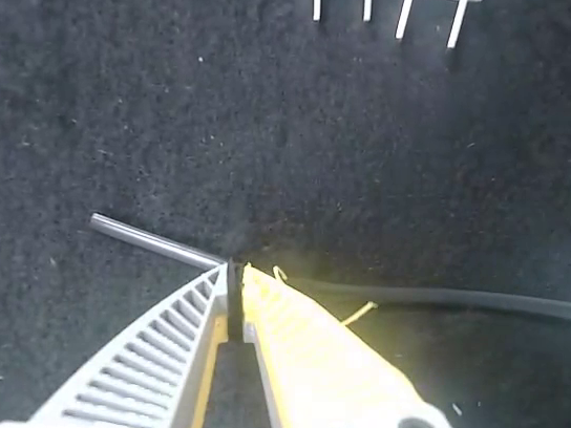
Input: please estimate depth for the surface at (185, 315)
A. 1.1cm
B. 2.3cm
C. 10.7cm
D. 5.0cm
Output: C
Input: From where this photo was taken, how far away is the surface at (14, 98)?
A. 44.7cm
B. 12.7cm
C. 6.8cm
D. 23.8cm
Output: B
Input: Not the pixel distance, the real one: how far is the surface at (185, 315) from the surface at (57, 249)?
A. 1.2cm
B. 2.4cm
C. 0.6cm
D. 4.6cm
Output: D
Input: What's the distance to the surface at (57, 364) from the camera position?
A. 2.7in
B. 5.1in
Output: B
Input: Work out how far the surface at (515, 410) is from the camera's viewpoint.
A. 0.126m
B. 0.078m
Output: A
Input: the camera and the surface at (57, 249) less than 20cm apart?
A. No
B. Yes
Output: B
